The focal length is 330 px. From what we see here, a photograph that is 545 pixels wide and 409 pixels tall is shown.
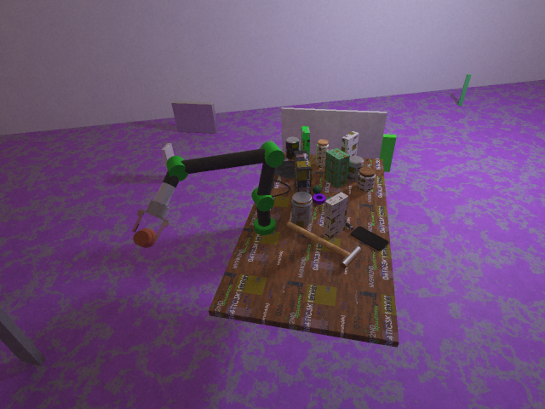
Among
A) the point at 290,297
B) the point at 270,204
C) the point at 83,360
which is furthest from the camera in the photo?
the point at 83,360

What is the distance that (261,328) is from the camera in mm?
1881

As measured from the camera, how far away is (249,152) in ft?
4.002

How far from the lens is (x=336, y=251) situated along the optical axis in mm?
1282

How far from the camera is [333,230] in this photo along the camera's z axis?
4.400 ft

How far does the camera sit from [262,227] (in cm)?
138.6

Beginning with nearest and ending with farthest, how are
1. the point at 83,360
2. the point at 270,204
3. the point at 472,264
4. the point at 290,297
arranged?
the point at 290,297 < the point at 270,204 < the point at 83,360 < the point at 472,264

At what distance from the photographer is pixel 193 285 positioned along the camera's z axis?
2149mm

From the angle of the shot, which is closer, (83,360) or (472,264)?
(83,360)

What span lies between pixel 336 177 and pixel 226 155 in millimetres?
615

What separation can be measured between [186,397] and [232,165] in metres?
1.165

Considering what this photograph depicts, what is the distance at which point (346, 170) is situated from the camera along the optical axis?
1.618 meters

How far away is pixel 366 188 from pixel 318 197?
0.787 ft

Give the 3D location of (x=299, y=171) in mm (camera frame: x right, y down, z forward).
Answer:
(111, -136, 1380)

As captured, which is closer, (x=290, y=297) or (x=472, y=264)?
(x=290, y=297)

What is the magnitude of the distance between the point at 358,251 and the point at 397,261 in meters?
1.108

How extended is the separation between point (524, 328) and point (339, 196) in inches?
55.77

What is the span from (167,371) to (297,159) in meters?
1.261

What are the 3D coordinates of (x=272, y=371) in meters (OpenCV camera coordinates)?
(0.002, 0.843, 1.689)

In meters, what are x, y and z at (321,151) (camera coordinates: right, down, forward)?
(0.256, -0.278, 1.742)

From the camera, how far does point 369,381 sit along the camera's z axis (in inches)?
64.14

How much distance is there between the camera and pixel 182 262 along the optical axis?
7.570 feet
